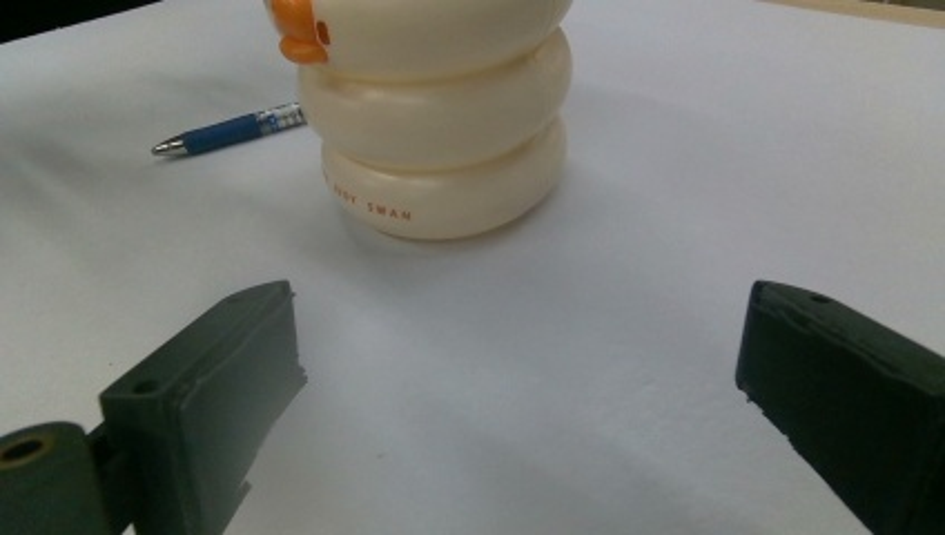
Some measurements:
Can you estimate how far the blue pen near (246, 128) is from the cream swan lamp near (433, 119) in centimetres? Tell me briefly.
Around 15.3 cm, point to point.
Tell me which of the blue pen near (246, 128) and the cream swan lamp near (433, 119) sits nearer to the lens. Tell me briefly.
Closer: the cream swan lamp
